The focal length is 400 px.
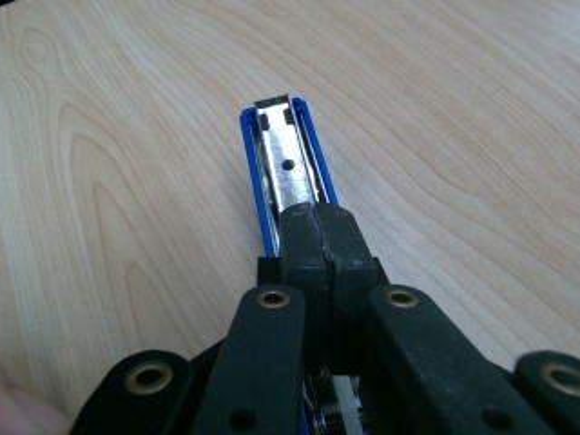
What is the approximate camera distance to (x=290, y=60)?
21.5 centimetres

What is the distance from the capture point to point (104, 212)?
0.568ft

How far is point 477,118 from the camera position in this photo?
0.590 ft

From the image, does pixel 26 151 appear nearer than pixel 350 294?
No

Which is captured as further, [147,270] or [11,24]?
[11,24]

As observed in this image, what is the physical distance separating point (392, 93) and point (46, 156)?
176 millimetres

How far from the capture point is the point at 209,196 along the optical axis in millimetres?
172

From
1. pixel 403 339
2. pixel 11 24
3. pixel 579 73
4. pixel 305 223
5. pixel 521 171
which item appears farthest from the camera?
pixel 11 24

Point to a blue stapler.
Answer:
(287,167)

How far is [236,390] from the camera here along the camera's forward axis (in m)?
0.051

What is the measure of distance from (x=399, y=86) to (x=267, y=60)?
0.073m

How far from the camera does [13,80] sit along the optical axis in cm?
23.4

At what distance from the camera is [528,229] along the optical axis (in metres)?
0.149

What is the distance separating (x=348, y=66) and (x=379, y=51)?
0.020 m

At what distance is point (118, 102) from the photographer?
212 mm

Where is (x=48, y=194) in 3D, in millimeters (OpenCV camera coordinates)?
(-114, -11, 183)

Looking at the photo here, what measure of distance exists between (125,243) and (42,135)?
9.3cm

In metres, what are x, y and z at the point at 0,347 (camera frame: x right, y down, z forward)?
(-0.109, 0.049, 0.145)
